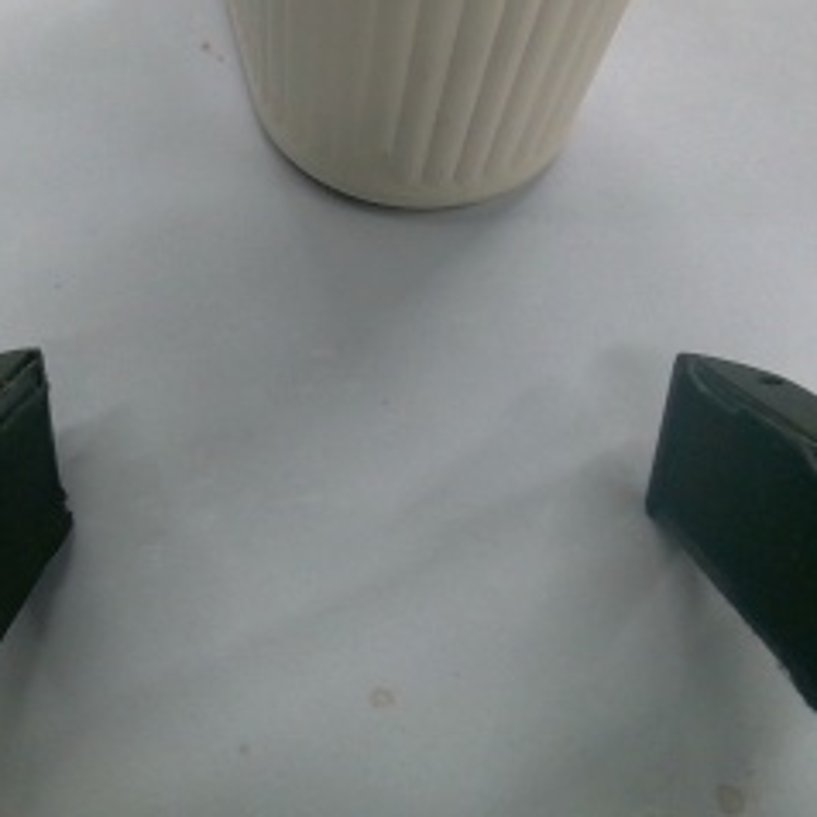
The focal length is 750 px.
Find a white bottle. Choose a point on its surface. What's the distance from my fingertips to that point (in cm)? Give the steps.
Where the fingertips would meet: pixel (375, 418), depth ≈ 11.2 cm
White bottle: pixel (417, 87), depth ≈ 10.2 cm
Forward = object depth − fingertip depth = 10.2 − 11.2 = -1.0 cm
Right of the fingertips ≈ 0.5 cm
Down from the fingertips ≈ -4.5 cm
Total distance = √(forward² + right² + down²) = √((-1.0)² + 0.5² + (-4.5)²) = 4.6 cm
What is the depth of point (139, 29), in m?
0.139
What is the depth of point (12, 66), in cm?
13.5
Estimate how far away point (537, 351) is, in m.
0.113
